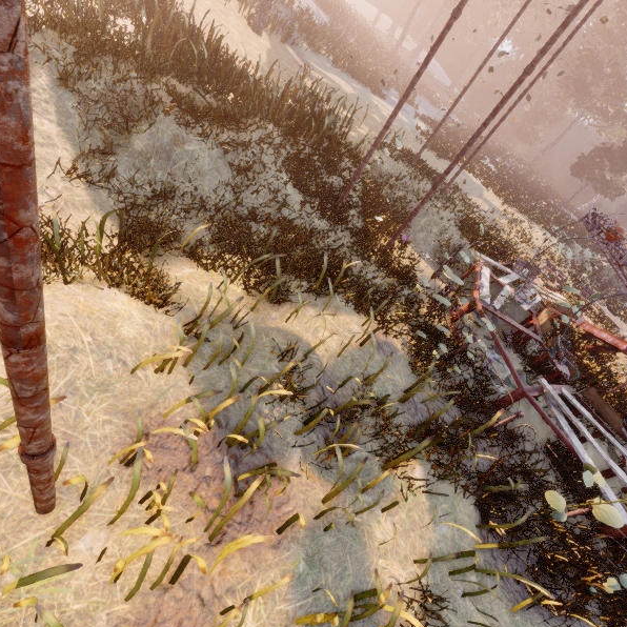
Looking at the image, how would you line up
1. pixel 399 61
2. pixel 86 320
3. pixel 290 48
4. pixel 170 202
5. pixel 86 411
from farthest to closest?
pixel 399 61 → pixel 290 48 → pixel 170 202 → pixel 86 320 → pixel 86 411

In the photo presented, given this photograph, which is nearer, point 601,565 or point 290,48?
point 601,565

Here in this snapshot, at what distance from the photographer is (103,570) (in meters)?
3.20

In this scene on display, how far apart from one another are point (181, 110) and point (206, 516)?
8609mm

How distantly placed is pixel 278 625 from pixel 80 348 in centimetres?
398

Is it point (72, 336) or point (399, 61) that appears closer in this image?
point (72, 336)

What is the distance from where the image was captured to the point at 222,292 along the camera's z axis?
5.25 meters

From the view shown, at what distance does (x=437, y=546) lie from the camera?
211 inches

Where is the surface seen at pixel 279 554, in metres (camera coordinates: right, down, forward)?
(-0.43, 3.05, 4.20)

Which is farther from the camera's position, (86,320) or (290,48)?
(290,48)

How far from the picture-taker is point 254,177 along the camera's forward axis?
881cm

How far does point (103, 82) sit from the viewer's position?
7471mm

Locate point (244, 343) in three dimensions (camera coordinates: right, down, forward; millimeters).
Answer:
(-1256, 551, 6156)

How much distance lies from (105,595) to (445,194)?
716 inches

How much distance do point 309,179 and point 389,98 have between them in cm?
2589

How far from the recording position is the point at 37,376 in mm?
1652

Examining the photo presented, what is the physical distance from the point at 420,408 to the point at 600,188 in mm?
50433

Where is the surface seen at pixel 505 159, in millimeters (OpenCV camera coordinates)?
(26252, -21027, 46277)

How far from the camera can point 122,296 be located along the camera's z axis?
16.5 feet

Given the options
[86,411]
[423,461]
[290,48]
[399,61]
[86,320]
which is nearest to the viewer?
[86,411]

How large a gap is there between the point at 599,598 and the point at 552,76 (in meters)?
94.2

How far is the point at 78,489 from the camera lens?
352 cm

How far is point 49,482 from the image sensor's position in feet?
8.95
